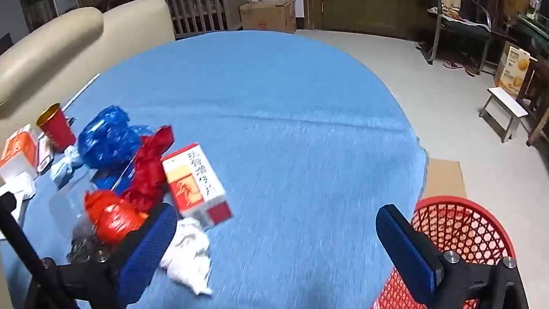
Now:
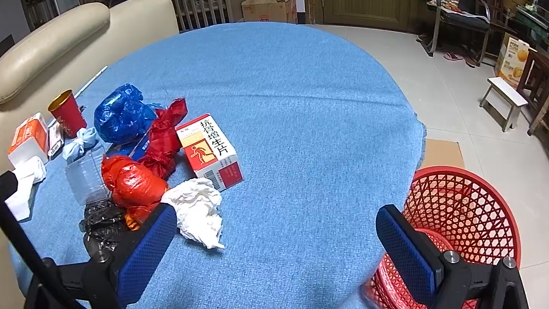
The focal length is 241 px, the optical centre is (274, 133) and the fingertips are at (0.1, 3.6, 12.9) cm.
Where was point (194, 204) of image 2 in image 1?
[181, 246]
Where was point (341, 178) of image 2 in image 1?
[336, 219]
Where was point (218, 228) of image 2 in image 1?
[207, 270]
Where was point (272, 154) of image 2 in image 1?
[264, 189]
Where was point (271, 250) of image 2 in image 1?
[261, 294]
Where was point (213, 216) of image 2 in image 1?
[201, 256]
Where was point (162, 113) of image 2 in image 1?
[147, 141]
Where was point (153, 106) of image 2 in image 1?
[140, 130]
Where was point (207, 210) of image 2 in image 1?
[195, 253]
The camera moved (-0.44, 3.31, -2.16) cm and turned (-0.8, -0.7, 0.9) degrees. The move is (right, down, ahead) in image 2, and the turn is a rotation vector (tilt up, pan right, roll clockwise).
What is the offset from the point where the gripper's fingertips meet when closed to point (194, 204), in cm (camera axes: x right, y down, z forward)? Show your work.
In image 1: (181, 246)
Lens distortion: too large to triangulate
Estimated depth: about 20.3 cm
Right of the camera: about -7.2 cm
Down from the camera: about 6.3 cm
Offset = (right, down, depth) - fingertips = (-7.2, 6.3, 20.3) - (0.1, 3.6, 12.9) = (-7.3, 2.7, 7.4) cm
If I closed now, would that point be between the fingertips? no
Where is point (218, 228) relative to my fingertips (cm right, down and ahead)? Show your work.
In image 1: (207, 270)
Lens distortion: too large to triangulate
Estimated depth: about 20.8 cm
Right of the camera: about -5.2 cm
Down from the camera: about 8.7 cm
Offset = (right, down, depth) - fingertips = (-5.2, 8.7, 20.8) - (0.1, 3.6, 12.9) = (-5.3, 5.1, 7.9) cm
If I closed now, would that point be between the fingertips? no
